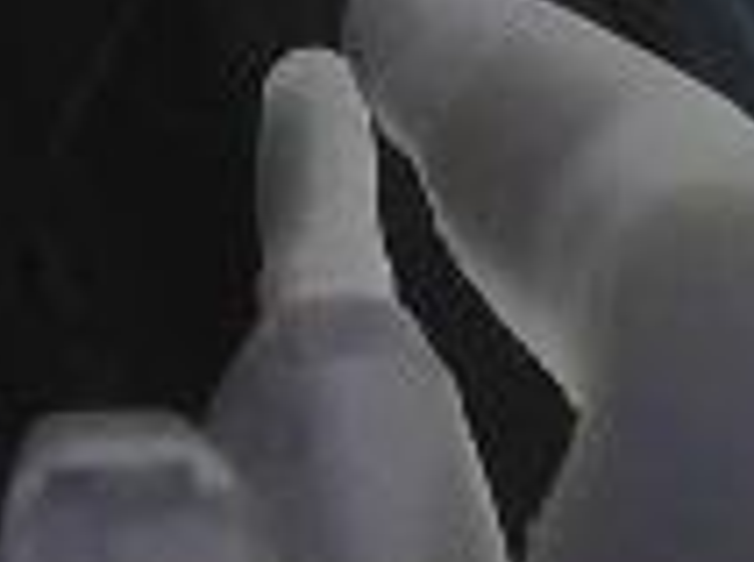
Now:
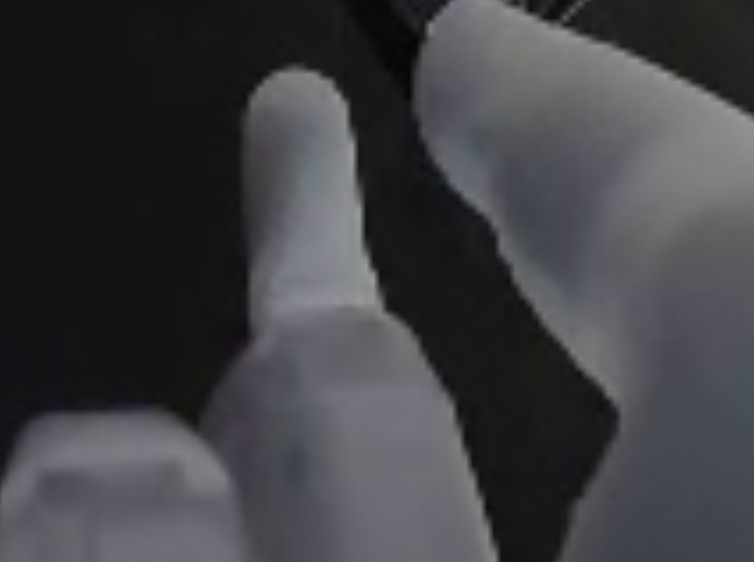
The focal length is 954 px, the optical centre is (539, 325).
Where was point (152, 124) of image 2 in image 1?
out of view
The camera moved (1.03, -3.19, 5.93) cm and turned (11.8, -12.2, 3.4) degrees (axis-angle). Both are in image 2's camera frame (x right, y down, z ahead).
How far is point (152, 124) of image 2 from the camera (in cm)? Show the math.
Match in image 1: out of view, so can't triangulate
Depth ≈ 71.3 cm
